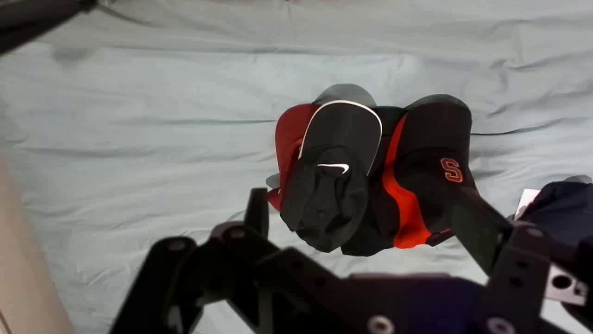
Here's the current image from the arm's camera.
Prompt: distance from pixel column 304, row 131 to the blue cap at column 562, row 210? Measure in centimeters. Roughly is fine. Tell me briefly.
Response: It's about 48 cm.

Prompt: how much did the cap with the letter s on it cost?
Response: i can't tell the price from the photo.

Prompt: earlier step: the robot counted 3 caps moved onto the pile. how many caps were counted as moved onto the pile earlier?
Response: 3 caps

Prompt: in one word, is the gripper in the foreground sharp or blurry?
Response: blurry

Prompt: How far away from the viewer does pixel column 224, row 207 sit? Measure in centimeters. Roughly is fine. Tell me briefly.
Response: Looks like 75 cm.

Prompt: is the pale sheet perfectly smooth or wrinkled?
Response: slightly wrinkled

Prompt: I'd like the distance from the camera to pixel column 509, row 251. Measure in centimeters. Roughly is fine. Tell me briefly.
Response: About 10 cm from the camera.

